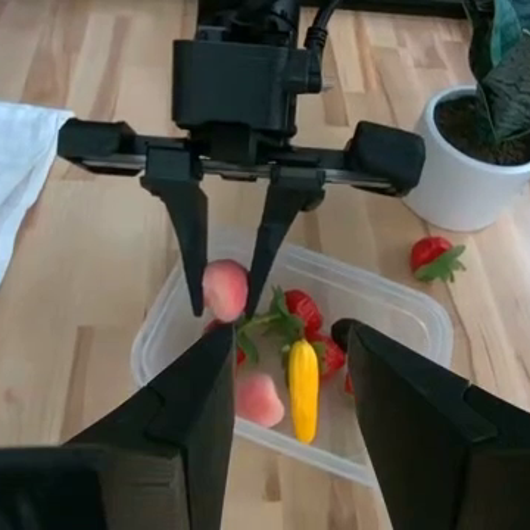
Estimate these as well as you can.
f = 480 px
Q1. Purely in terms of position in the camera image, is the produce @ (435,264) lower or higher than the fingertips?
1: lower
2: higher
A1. 2: higher

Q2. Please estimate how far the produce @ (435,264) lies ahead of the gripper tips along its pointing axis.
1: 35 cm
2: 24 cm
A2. 2: 24 cm

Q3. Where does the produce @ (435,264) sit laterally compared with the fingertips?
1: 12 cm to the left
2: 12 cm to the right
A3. 2: 12 cm to the right

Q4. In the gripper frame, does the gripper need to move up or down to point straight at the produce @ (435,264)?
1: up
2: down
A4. 2: down

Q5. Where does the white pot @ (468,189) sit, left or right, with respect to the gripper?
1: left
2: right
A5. 2: right

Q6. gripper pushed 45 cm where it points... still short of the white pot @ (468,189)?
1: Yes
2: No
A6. 2: No

